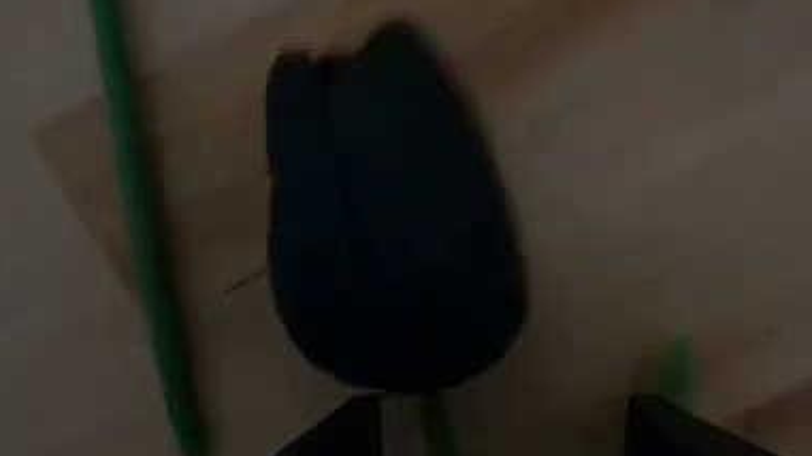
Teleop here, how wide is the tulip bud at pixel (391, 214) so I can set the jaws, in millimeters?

36 millimeters wide.

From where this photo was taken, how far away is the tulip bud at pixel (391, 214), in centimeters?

I'd estimate 9.9 centimeters.

